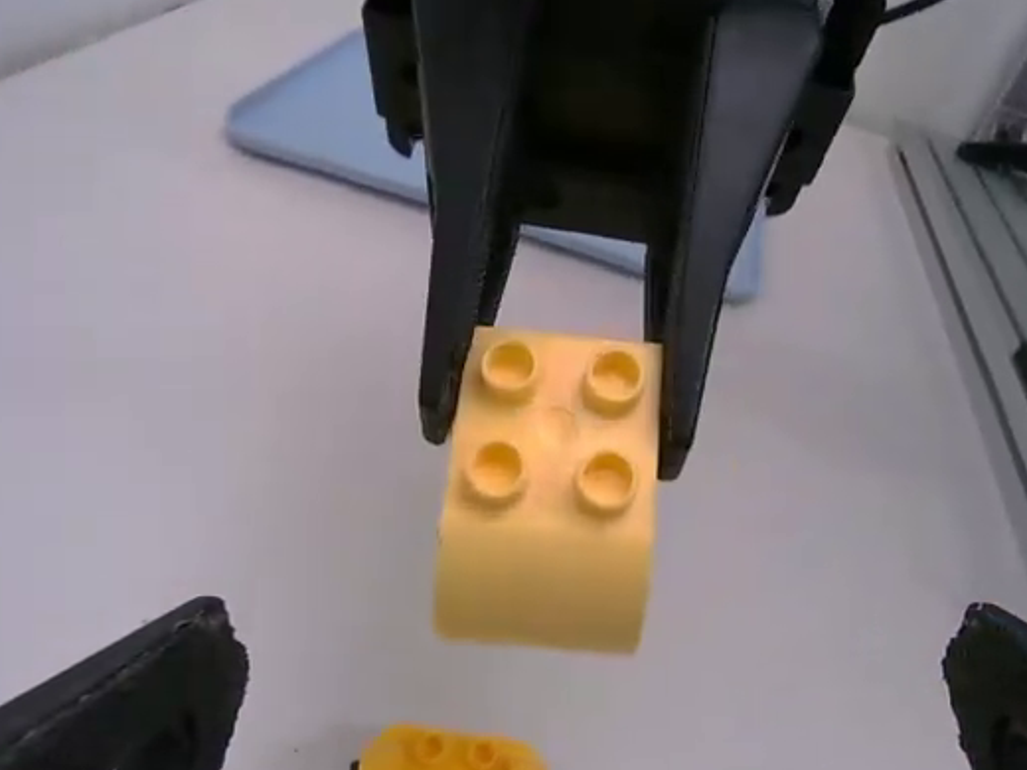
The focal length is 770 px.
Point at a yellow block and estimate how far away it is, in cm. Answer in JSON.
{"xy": [550, 565], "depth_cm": 11.1}
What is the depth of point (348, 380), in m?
0.37
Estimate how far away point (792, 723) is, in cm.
29.3
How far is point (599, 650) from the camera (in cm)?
11.7
